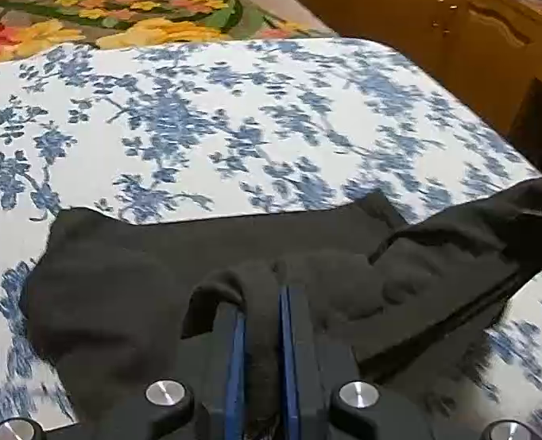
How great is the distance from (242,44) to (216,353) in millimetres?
429

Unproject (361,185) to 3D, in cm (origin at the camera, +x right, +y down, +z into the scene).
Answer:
(6.5, -2.4, 34.5)

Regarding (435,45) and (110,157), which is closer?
(110,157)

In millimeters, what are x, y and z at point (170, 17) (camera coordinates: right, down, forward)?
(-233, -465, 1050)

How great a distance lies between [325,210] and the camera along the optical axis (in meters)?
0.31

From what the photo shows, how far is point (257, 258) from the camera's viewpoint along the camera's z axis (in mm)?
271

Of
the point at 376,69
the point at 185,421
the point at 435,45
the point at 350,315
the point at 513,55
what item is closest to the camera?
the point at 185,421

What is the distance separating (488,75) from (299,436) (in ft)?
5.00

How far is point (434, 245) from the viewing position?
17.6 cm

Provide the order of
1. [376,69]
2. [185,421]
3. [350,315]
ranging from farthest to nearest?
[376,69], [350,315], [185,421]

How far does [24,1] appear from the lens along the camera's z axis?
1.00m

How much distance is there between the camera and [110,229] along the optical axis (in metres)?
0.25

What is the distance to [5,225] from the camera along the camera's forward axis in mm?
253

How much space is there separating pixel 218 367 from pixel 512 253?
13.2cm

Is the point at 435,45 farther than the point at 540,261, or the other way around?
the point at 435,45

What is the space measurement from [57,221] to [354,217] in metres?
0.18

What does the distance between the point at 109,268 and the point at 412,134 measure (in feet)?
0.96

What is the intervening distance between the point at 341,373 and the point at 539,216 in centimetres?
11.9

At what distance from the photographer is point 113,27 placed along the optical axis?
0.96 m

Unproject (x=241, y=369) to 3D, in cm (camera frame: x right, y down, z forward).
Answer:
(-0.6, 2.8, 9.0)

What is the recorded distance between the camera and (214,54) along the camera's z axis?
17.58 inches

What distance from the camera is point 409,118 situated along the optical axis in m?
0.43

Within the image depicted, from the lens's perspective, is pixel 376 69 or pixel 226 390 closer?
pixel 226 390
